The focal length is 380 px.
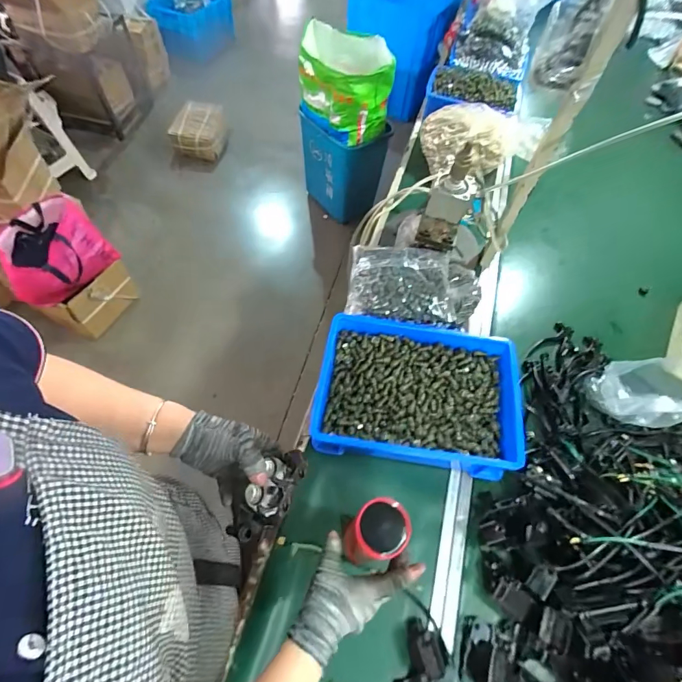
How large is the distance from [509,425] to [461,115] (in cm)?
86.7

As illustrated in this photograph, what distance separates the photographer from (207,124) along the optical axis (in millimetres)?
2133

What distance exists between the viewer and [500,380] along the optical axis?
2.373 feet

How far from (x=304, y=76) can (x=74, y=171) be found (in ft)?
4.849

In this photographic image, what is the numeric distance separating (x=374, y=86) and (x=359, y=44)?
0.971ft

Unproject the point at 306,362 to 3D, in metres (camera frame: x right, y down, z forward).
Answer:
(-0.147, 0.094, 1.651)

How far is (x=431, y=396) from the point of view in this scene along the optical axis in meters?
0.724

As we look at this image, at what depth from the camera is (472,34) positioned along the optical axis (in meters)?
1.276

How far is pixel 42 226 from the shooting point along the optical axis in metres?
1.383

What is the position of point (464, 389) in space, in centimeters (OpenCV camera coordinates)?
(23.1, 9.0, 71.3)

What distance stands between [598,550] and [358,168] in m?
1.614

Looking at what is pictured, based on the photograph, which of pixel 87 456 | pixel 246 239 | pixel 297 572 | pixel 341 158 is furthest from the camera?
pixel 246 239

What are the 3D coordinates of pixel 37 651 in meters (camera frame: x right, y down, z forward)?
(-0.143, 0.146, 0.180)

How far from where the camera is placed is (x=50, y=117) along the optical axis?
6.872 feet

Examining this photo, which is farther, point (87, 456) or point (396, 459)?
point (396, 459)

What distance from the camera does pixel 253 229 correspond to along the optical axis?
2.114m

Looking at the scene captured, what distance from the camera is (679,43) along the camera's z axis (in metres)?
1.564

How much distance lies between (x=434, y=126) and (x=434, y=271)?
22.78 inches

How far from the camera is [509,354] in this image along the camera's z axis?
733mm

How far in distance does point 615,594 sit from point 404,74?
2.778 metres

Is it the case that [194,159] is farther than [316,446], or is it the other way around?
[194,159]

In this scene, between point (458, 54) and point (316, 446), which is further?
point (458, 54)

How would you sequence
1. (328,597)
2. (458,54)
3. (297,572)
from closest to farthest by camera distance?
(328,597) → (297,572) → (458,54)
